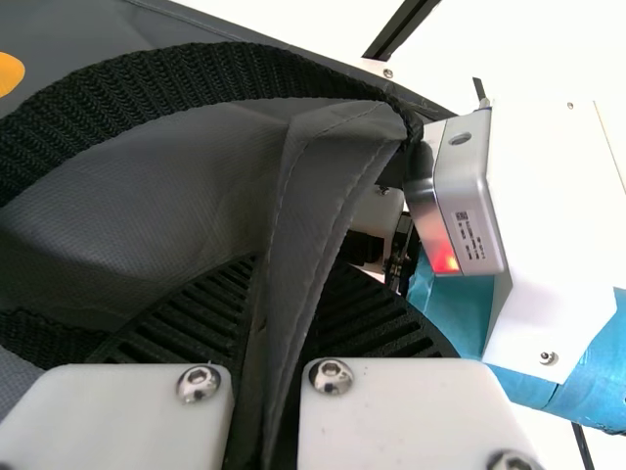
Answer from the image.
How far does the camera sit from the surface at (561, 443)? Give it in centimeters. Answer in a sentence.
Measured from the camera, the surface at (561, 443) is 45 cm away.
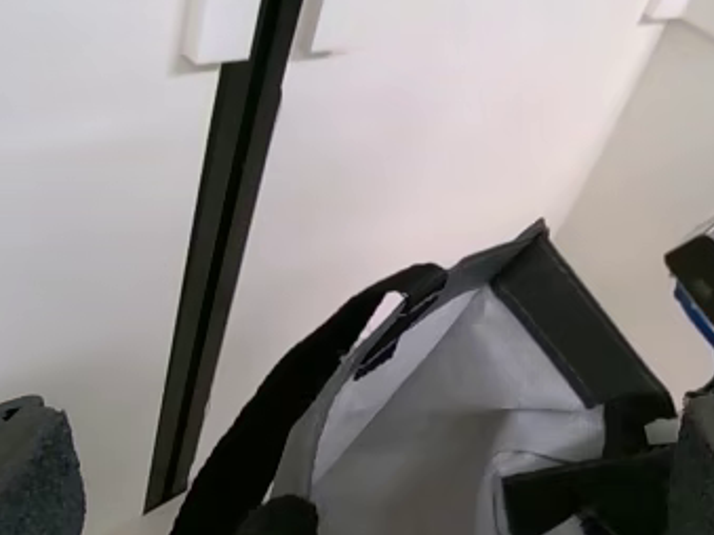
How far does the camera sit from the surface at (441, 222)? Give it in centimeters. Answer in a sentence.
Measured from the camera, the surface at (441, 222) is 67 cm away.
